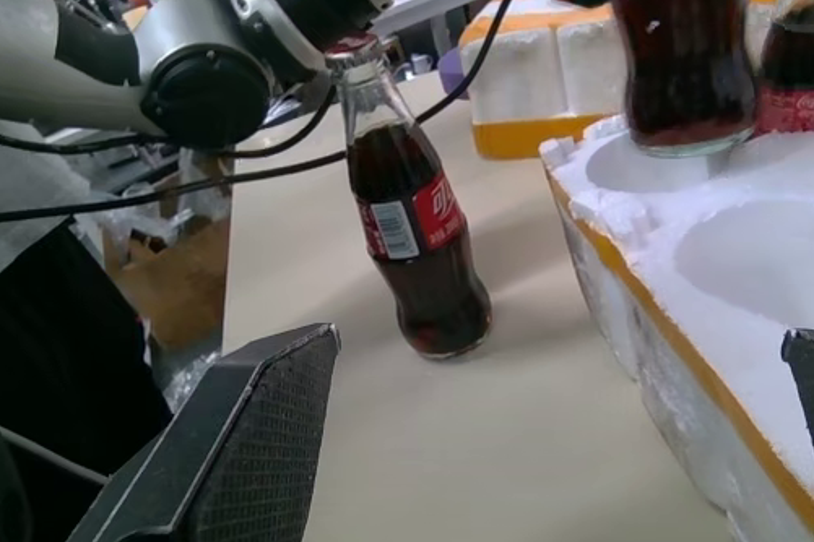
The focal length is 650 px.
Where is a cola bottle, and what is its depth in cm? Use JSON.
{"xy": [691, 78], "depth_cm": 26.8}
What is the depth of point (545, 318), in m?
0.400
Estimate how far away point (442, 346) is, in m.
0.377
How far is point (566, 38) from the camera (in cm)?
47.3
